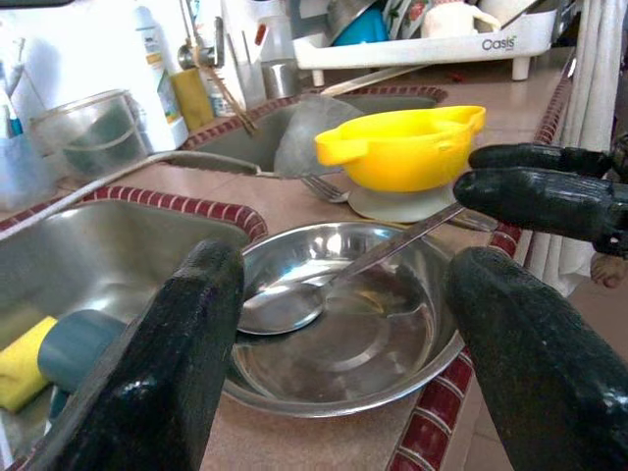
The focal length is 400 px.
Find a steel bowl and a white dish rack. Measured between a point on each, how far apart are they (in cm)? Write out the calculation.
Steel bowl: pixel (358, 358), depth ≈ 20.8 cm
White dish rack: pixel (526, 38), depth ≈ 59.3 cm
Gap in the image plane ≈ 46.7 cm
Depth gap = 59.3 − 20.8 = 38.5 cm
Straight-line distance = √(gap in the image plane² + depth gap²) = √(46.7² + 38.5²) = 60.5 cm
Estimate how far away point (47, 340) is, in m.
0.392
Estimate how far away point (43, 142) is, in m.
0.466
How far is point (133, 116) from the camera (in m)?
0.557
